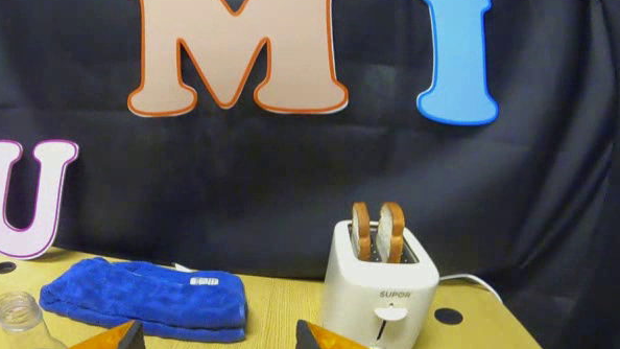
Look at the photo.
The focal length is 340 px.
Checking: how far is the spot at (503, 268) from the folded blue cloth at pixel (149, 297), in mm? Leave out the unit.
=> 671
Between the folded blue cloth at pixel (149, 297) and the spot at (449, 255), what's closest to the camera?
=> folded blue cloth at pixel (149, 297)
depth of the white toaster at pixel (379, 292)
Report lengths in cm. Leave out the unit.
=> 33.7
